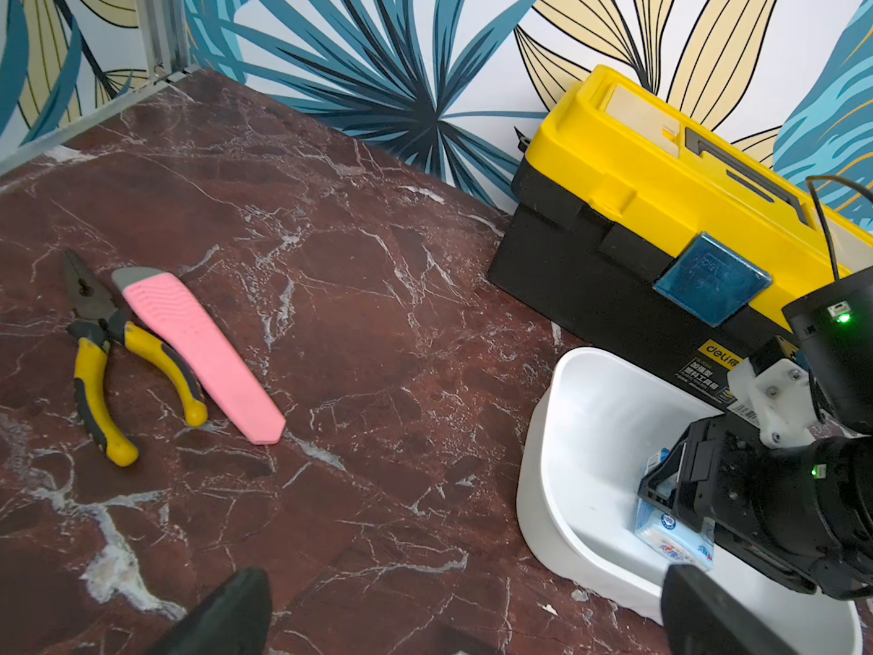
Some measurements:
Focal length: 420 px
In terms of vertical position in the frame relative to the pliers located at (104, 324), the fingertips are further down.
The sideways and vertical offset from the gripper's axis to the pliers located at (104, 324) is 23.2 centimeters to the left and 2.1 centimeters down.
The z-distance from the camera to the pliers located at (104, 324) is 26.8 centimeters.
